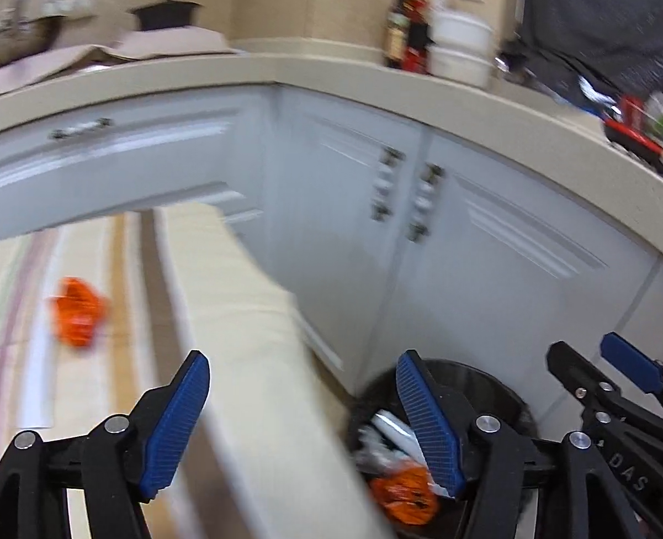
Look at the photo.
pixel (175, 357) depth estimate = 21.2 cm
pixel (83, 402) depth estimate = 16.5 cm
pixel (430, 287) depth estimate = 51.0 cm
pixel (213, 355) depth estimate = 22.0 cm
pixel (382, 188) depth estimate = 48.6 cm
pixel (413, 47) depth estimate = 76.2 cm
pixel (533, 222) z distance from camera = 34.8 cm
